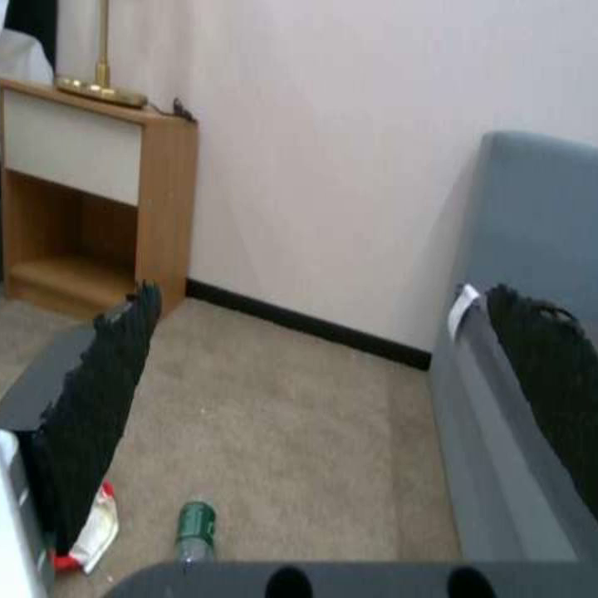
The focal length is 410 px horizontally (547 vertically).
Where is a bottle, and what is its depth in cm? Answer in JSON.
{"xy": [195, 527], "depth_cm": 58.5}
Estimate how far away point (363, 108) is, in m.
1.168
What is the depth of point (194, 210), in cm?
131.5
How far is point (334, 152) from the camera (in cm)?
120.5
